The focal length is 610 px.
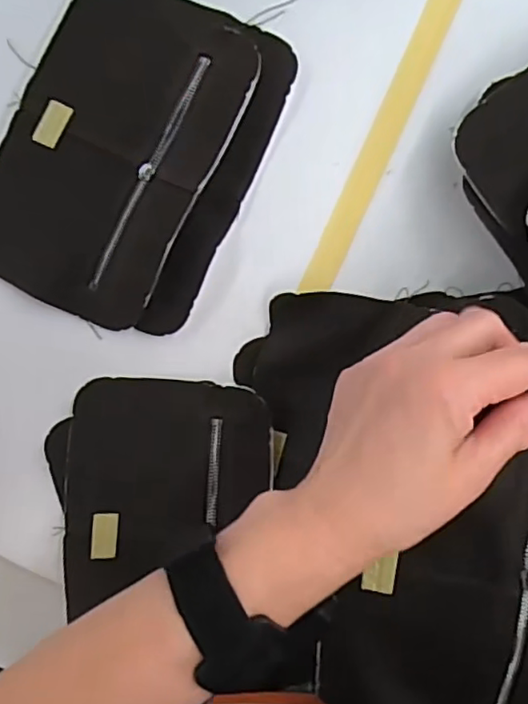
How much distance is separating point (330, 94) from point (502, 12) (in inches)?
4.27

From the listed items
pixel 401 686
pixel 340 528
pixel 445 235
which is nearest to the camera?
pixel 340 528

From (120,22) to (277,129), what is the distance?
0.115 metres

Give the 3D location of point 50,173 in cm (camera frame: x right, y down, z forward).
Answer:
(-13.1, -10.9, 38.0)

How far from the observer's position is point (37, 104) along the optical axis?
1.253 ft

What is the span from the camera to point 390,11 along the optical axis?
36.8 cm

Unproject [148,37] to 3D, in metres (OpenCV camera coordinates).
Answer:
(-0.069, -0.189, 0.375)

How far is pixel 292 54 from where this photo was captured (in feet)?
1.210

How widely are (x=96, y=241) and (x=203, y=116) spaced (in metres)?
0.099

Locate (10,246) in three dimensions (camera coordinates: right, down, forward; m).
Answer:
(-0.159, -0.066, 0.386)

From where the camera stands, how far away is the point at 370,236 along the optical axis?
36.8cm

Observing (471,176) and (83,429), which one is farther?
(83,429)

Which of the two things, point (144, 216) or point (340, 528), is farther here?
point (144, 216)

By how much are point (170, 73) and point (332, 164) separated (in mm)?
111

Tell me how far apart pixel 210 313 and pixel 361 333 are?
0.099m

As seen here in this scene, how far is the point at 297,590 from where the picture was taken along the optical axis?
229mm

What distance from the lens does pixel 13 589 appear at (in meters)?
0.399

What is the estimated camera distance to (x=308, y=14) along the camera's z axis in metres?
0.372

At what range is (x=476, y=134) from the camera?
0.321 meters

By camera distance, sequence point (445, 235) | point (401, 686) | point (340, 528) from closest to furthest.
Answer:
point (340, 528), point (401, 686), point (445, 235)

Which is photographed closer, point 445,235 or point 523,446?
point 523,446

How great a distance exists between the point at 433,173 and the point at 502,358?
0.555 ft

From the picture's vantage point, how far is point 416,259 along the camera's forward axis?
1.196 feet
